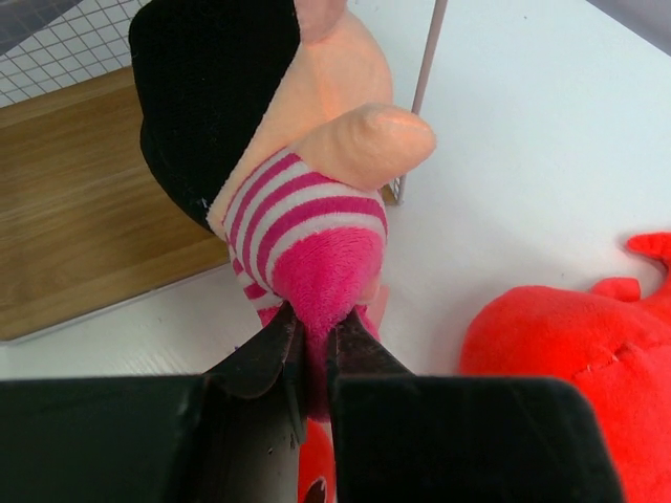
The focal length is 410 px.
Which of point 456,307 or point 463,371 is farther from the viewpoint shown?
point 456,307

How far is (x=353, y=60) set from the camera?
5.32 inches

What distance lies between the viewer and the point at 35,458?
0.100ft

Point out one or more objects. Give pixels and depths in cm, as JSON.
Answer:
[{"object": "shelf board", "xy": [85, 220], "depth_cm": 29.3}, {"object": "doll", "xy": [299, 200], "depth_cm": 11.7}]

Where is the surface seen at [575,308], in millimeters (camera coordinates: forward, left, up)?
(199, -116, -25)

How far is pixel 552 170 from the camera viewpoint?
301 mm

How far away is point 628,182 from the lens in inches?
11.64

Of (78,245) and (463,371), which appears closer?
(463,371)

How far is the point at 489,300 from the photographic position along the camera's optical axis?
0.276 m

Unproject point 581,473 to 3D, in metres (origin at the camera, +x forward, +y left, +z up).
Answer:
(0.030, -0.018, -0.016)

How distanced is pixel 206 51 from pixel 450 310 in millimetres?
212

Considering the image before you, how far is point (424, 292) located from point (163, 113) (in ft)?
0.649

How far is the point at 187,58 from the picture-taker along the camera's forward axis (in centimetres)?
13.5

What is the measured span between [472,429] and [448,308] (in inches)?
9.99

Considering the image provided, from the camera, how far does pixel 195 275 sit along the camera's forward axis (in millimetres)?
290

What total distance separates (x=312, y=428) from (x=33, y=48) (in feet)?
1.346

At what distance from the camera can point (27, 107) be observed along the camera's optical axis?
0.325 metres

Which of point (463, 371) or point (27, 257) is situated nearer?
point (463, 371)
